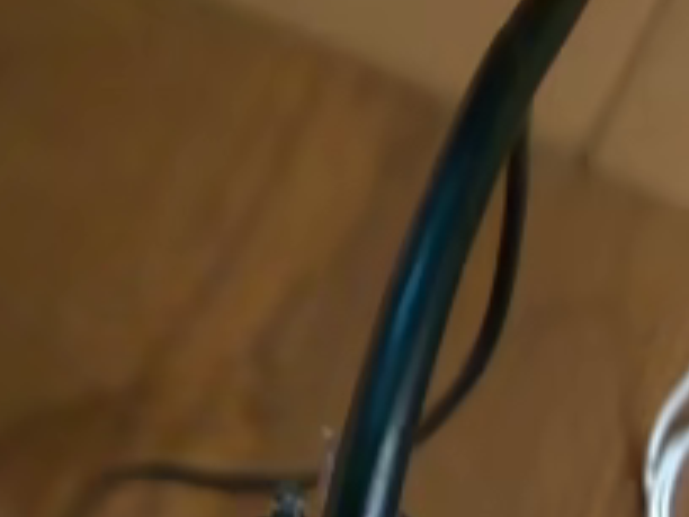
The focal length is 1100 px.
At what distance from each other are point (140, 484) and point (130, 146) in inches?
5.89

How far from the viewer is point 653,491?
403 millimetres

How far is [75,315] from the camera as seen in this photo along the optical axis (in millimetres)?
416

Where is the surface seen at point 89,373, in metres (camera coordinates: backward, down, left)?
(-0.403, 0.042, 0.094)

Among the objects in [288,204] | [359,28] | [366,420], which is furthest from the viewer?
[359,28]

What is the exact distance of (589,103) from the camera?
460 millimetres

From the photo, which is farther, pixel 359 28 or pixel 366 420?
pixel 359 28

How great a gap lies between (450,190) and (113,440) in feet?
1.033

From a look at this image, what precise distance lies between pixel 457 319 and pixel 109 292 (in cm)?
13.6

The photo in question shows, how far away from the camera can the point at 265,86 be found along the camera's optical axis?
48.8 cm

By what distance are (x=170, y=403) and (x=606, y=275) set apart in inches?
7.31

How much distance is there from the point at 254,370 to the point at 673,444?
15.9 centimetres

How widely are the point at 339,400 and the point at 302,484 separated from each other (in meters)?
0.036

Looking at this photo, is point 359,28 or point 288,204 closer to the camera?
point 288,204

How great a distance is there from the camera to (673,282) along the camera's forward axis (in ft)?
1.503

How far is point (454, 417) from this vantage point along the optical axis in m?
0.413

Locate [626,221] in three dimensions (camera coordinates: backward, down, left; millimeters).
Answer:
(-472, -16, -120)

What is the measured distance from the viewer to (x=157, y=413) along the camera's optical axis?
15.68 inches

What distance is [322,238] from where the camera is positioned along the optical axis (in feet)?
1.470

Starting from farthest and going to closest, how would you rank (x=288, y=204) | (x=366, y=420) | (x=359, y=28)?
(x=359, y=28) → (x=288, y=204) → (x=366, y=420)

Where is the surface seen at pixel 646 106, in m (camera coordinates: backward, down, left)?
(-0.446, -0.062, -0.122)

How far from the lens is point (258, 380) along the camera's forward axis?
1.346ft
